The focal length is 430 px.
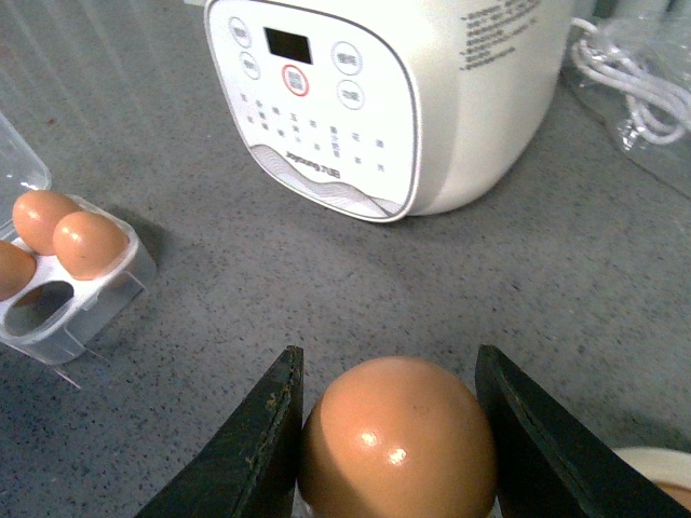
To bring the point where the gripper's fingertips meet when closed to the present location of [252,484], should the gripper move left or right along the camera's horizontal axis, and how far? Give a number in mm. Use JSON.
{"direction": "left", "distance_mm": 22}

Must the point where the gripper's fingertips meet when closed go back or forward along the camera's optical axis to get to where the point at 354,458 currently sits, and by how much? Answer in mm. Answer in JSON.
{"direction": "back", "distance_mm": 25}

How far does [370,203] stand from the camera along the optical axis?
268 mm

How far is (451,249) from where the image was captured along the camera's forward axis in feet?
0.95

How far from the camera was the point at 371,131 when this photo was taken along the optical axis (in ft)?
0.74

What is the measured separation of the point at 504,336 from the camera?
0.25 metres

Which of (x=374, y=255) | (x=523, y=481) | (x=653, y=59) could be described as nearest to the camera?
(x=523, y=481)

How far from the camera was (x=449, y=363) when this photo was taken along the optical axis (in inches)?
9.53

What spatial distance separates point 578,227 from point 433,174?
122 mm

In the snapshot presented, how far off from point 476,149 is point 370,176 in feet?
0.20

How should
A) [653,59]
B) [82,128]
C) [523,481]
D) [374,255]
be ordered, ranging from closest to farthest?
[523,481]
[374,255]
[653,59]
[82,128]

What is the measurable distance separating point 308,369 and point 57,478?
14.5cm

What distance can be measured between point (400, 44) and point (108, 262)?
0.712 ft

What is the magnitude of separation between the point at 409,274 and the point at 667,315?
0.490 feet

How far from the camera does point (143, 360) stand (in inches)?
10.52

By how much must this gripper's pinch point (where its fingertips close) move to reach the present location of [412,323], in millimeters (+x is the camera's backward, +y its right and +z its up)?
(-160, 32, -13)

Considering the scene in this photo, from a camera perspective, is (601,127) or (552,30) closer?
(552,30)

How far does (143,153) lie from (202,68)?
6.03 inches

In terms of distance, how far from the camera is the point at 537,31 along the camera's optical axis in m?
0.21

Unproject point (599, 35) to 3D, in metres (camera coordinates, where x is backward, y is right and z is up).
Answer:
(-0.354, 0.211, 0.191)

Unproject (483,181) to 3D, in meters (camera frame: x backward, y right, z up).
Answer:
(-0.270, 0.086, 0.052)

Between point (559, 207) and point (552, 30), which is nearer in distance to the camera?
point (552, 30)

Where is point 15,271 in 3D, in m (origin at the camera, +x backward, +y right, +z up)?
(-0.274, -0.213, -0.004)

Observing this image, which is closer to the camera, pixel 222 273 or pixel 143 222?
pixel 222 273

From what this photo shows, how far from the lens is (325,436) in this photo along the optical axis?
0.263 ft

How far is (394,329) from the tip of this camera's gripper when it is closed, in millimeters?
162

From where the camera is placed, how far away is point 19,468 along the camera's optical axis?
0.23 m
